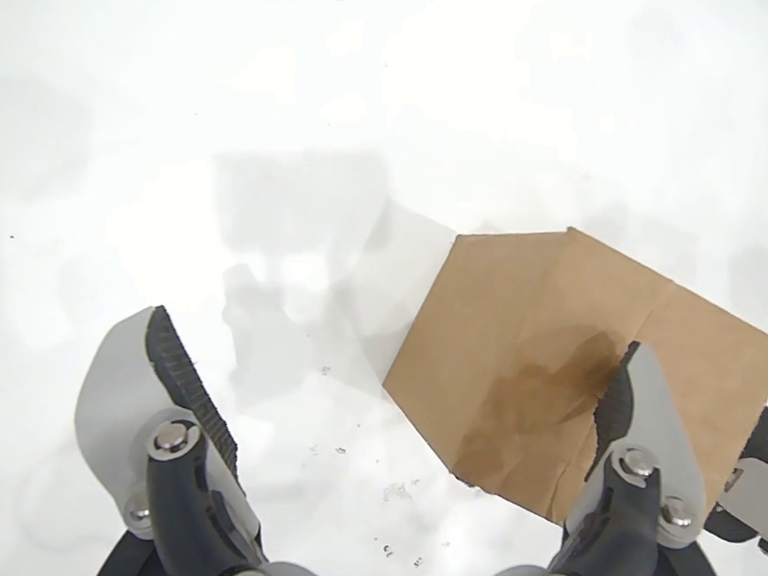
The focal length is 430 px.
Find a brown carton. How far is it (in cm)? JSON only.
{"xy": [524, 326], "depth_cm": 11.7}
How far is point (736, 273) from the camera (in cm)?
25.2
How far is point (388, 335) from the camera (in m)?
0.191
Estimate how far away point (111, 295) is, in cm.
15.4
